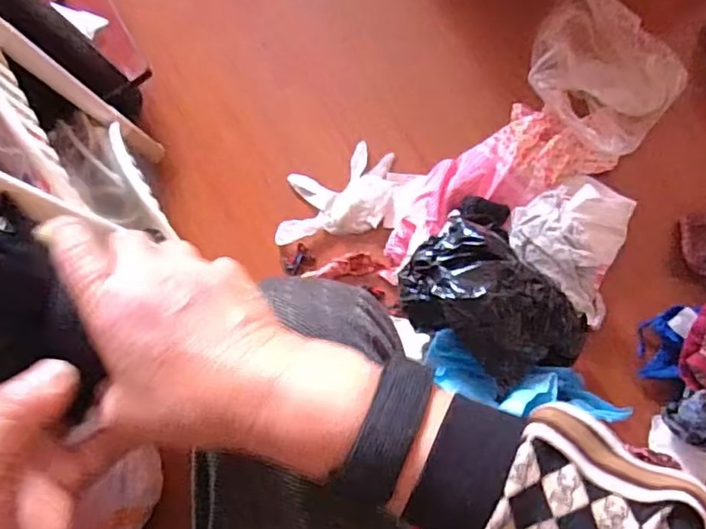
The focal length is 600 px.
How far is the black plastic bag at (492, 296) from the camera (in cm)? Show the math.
Endpoints: (453, 209), (567, 368)
Physical size ≈ 21.1 cm
Apparent size = √((567 - 453)² + (368 - 209)²) = 196 px
Depth = focal length · physical size / apparent size = 600 · 21.1 / 196 = 64.6 cm
